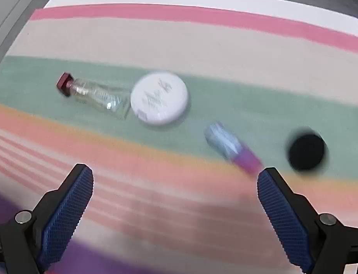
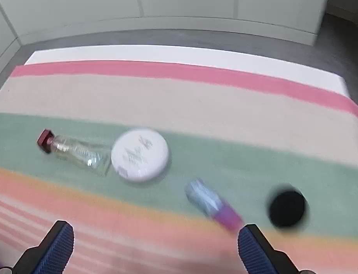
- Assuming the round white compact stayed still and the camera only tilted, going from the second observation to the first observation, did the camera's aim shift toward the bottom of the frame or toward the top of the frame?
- Toward the bottom of the frame.
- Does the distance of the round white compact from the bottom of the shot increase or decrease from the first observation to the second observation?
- Decrease.
